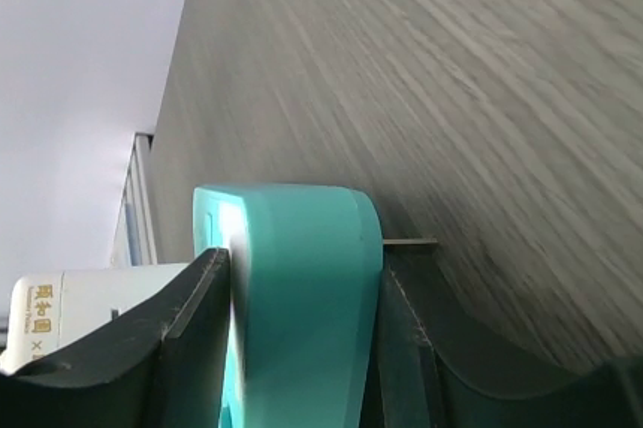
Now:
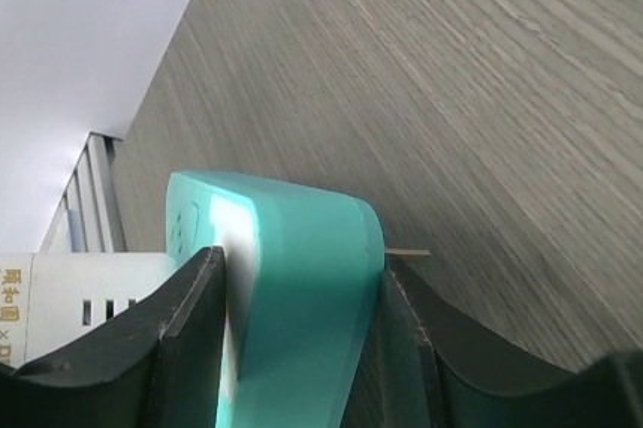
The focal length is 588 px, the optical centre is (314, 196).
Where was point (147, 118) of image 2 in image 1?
[166, 113]
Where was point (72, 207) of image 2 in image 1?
[129, 204]
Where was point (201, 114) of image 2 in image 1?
[194, 102]
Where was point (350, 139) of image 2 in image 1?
[272, 102]
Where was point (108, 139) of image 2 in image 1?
[150, 138]
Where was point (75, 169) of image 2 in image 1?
[129, 168]
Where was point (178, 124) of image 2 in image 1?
[183, 114]
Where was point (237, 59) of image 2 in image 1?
[211, 48]
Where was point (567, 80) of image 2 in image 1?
[383, 18]
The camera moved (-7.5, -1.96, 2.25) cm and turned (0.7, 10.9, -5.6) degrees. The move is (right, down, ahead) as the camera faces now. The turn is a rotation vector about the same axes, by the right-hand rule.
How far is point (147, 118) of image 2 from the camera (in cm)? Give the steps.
Match in image 1: (166, 113)
Lens distortion: small
Corrected for the turn = (166, 113) rotated by (-0.7, -10.9, 5.6) degrees = (49, 94)
Disparity in x = 49 - 147 = -98 px
Pixels from centre = 49 - 314 = -265 px
Depth = (focal length × move right - pixels from centre × move ahead) / disparity = (588 × (-7.5) - (-265) × 2.25) / (-98) = (-4410 - (-596.25)) / (-98) = -3813.75 / (-98) = 38.9 cm
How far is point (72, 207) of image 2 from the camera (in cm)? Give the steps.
Match in image 1: (129, 204)
Lens distortion: small
Corrected for the turn = (129, 204) rotated by (-0.7, -10.9, 5.6) degrees = (-4, 187)
Disparity in x = -4 - 72 = -76 px
Pixels from centre = -4 - 314 = -318 px
Depth = (focal length × move right - pixels from centre × move ahead) / disparity = (588 × (-7.5) - (-318) × 2.25) / (-76) = (-4410 - (-715.5)) / (-76) = -3694.5 / (-76) = 48.6 cm
